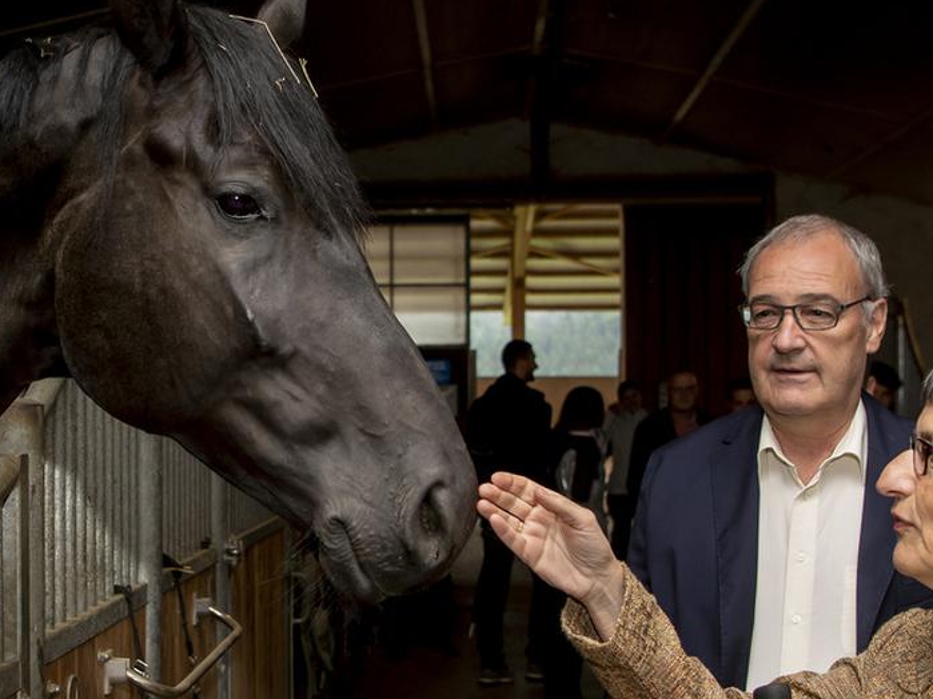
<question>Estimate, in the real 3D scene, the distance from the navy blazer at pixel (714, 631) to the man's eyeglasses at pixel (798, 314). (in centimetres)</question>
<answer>approximately 38.6 centimetres</answer>
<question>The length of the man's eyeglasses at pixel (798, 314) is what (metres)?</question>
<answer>approximately 0.158 metres</answer>
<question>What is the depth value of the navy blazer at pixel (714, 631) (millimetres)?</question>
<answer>approximately 1692 millimetres</answer>
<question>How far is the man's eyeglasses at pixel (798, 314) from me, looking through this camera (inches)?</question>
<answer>approximately 64.3 inches</answer>
